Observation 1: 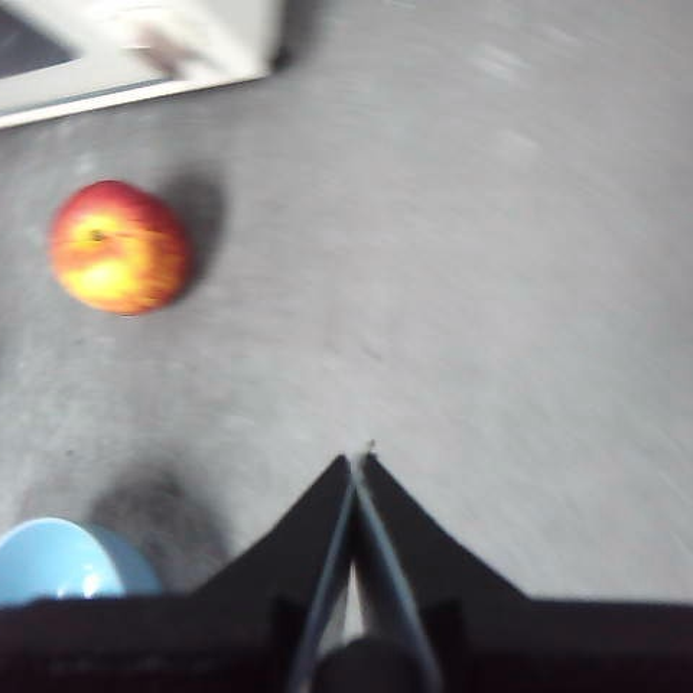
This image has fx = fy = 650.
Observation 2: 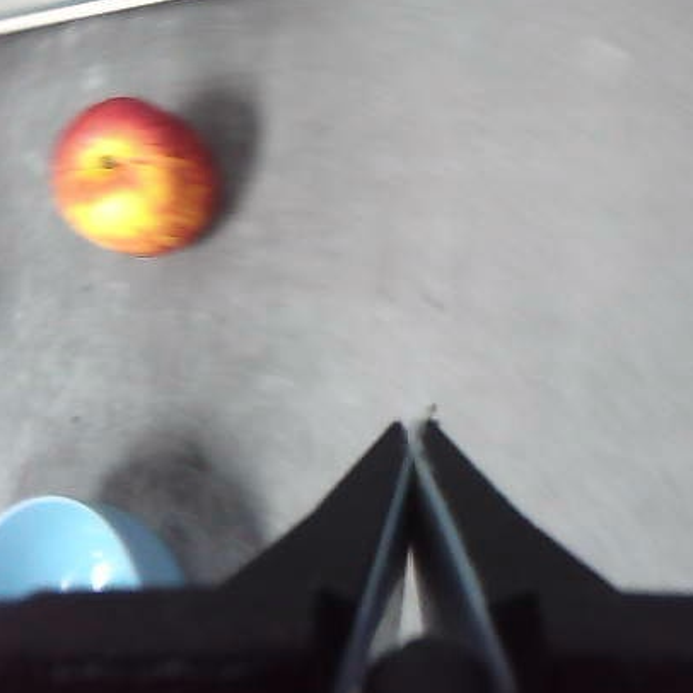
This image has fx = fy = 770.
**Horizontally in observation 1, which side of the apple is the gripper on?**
right

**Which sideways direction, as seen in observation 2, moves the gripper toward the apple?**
left

